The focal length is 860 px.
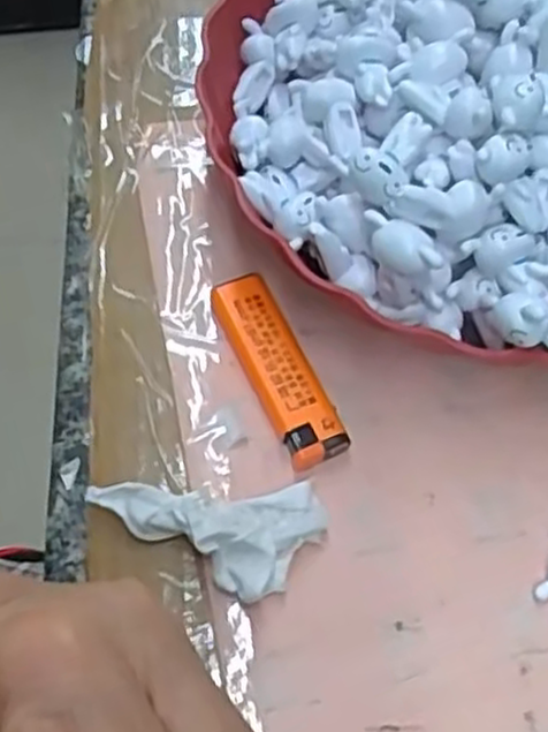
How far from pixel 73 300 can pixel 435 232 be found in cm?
15.1

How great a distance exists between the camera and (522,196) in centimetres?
30.7

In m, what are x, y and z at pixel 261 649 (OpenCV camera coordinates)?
(-0.004, 0.096, 0.293)

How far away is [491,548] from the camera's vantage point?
1.035 ft

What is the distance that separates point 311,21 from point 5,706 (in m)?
0.304

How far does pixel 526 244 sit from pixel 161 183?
0.524 feet

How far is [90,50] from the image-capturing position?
0.422 m

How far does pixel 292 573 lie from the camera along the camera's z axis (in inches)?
11.94

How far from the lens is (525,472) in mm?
331

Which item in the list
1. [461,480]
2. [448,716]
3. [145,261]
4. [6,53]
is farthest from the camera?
[6,53]

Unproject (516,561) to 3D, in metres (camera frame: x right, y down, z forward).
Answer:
(0.088, 0.071, 0.313)

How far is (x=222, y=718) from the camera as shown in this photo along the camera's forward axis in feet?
0.632

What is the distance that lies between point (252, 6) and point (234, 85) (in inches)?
1.61

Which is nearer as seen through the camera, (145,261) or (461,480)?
(461,480)

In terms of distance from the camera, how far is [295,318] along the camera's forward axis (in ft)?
1.154

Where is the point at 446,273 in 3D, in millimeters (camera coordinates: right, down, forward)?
(64, -34, 320)

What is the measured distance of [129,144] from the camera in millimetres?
383

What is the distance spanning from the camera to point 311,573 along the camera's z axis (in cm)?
30.5

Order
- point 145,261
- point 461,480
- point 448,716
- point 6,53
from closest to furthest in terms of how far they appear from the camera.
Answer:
point 448,716 < point 461,480 < point 145,261 < point 6,53

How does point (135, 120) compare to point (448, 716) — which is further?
point (135, 120)

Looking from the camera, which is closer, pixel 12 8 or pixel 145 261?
pixel 145 261

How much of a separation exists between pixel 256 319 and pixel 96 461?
0.081 metres

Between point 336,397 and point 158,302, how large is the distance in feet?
0.274
